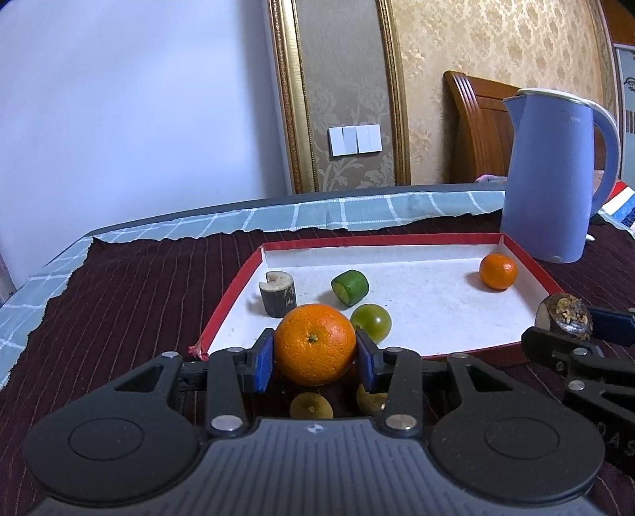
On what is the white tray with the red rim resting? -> On the dark maroon cloth
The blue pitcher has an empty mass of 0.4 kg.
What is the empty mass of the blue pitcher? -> The empty mass of the blue pitcher is 0.4 kg.
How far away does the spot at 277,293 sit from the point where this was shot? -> 273 millimeters or so.
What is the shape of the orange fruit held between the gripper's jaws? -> The fruit is round, like a sphere.
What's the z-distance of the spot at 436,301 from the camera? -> Maybe 280 millimeters.
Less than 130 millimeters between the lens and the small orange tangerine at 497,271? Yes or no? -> no
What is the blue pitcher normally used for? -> It is normally used for holding and pouring liquids.
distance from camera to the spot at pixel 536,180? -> 302 millimeters.
